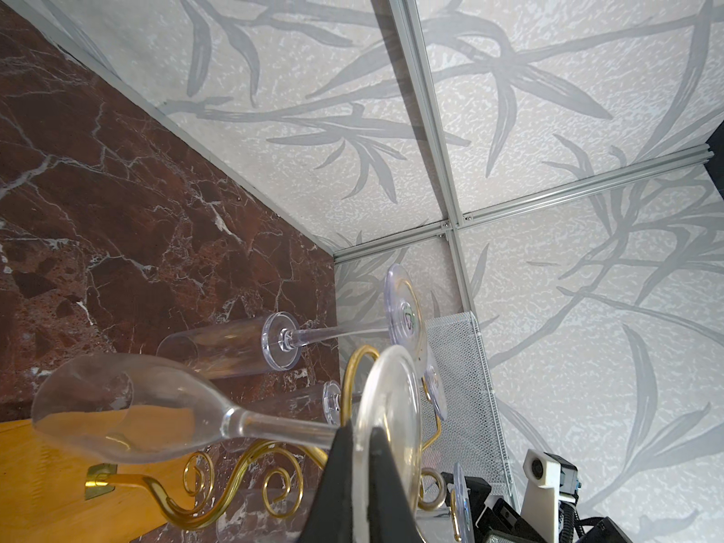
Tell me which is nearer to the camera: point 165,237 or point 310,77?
point 165,237

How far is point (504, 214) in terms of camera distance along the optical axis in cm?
84.3

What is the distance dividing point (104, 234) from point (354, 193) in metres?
0.50

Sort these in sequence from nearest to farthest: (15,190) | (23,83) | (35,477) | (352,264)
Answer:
(35,477)
(15,190)
(23,83)
(352,264)

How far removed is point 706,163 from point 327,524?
114.2cm

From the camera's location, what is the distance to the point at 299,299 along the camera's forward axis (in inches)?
28.45

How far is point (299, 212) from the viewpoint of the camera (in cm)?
79.3

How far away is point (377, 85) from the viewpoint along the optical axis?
1.634 feet

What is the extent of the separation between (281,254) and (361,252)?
339 mm

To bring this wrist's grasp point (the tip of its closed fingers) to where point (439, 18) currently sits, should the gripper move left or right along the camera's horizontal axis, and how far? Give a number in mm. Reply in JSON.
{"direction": "right", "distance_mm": 107}

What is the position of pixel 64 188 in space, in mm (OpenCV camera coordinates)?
(-326, -85, 332)

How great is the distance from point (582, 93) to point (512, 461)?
0.72 meters

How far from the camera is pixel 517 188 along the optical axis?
31.23 inches

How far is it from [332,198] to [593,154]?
0.61 metres

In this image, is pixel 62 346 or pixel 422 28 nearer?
pixel 62 346

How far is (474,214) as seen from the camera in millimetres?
875

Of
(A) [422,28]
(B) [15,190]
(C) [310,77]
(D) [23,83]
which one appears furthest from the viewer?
(C) [310,77]

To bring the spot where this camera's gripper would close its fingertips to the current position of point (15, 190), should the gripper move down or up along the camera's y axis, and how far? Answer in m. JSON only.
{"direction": "up", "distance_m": 0.124}

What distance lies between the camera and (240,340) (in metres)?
0.24

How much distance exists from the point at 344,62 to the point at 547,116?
406 millimetres

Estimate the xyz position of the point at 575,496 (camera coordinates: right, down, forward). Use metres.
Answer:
(0.256, 0.251, 0.365)

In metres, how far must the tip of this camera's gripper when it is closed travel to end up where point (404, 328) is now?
0.10

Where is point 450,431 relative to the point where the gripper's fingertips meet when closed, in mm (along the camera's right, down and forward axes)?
(210, 304, 631)

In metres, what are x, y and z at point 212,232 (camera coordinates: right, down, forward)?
(-0.254, -0.062, 0.516)

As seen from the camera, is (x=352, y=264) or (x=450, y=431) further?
(x=352, y=264)

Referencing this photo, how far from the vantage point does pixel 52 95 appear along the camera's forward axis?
0.34m

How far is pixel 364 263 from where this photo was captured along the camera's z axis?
3.253 ft
